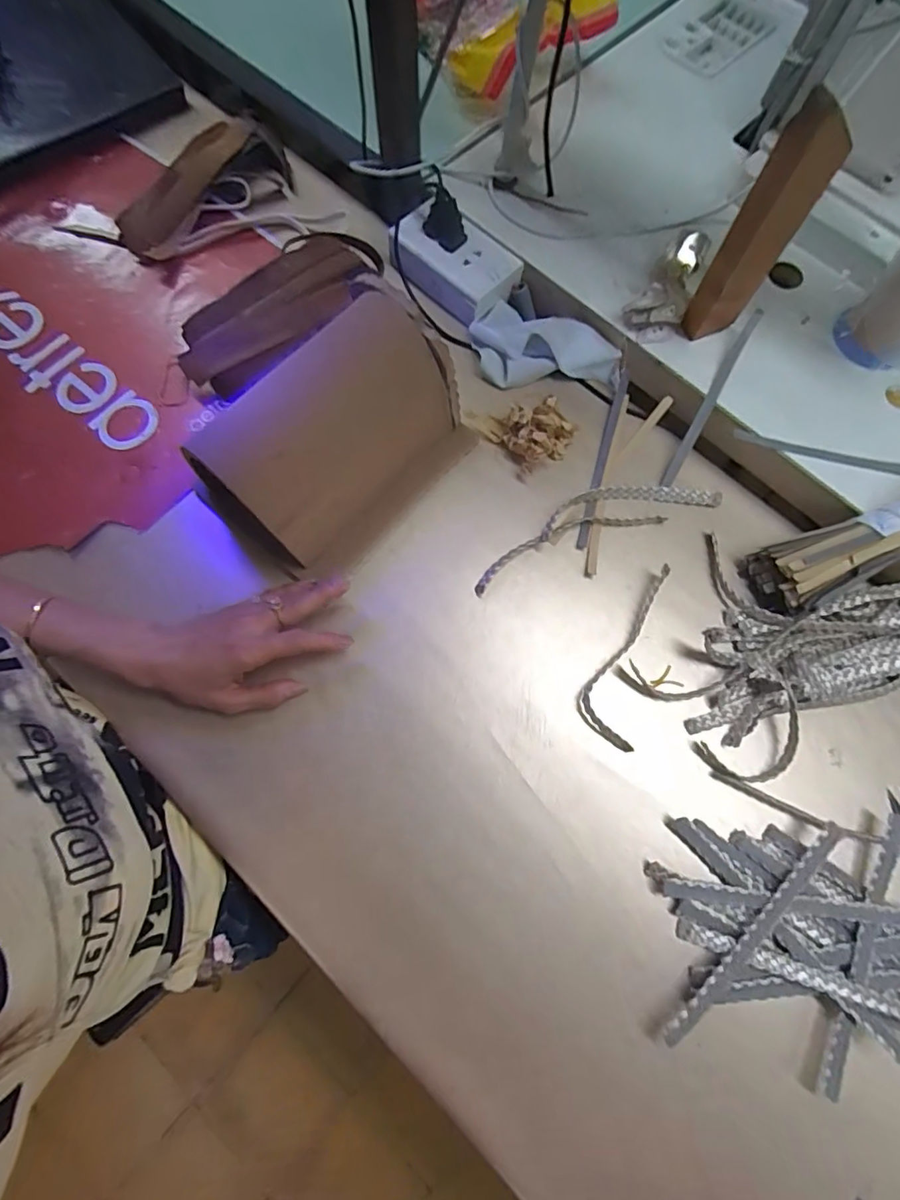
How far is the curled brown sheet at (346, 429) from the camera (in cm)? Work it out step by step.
Endpoints: (238, 523), (445, 349)
Physical size ≈ 22.0 cm
Size in pixels = √((445 - 238)² + (523 - 349)²) = 270 px
Focal length ≈ 520 px
Distance = focal length · physical size / size in pixels = 520 · 22.0 / 270 = 42.4 cm
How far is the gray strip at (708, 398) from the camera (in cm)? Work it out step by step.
Endpoints: (758, 308), (663, 487)
Physical size ≈ 18.5 cm
Size in pixels = √((758 - 663)² + (487 - 308)²) = 203 px
Distance = focal length · physical size / size in pixels = 520 · 18.5 / 203 = 47.4 cm
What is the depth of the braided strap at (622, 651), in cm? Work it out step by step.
Endpoints: (664, 564), (625, 752)
Physical size ≈ 15.9 cm
Size in pixels = √((664 - 625)² + (752 - 564)²) = 192 px
Distance = focal length · physical size / size in pixels = 520 · 15.9 / 192 = 43.1 cm
